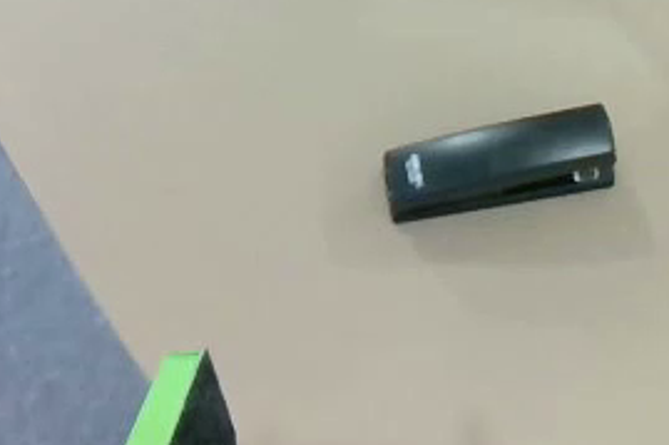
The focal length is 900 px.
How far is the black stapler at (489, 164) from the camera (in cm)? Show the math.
True size: about 11.3 cm
Endpoints: (385, 183), (613, 143)
Size in pixels = sqrt((613 - 385)^2 + (183 - 143)^2) = 231 px
Distance from the camera = focal length * true size / size in pixels = 900 * 11.3 / 231 = 44.0 cm
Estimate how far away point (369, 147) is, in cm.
48.6
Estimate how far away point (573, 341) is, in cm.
44.4
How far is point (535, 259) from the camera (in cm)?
46.1
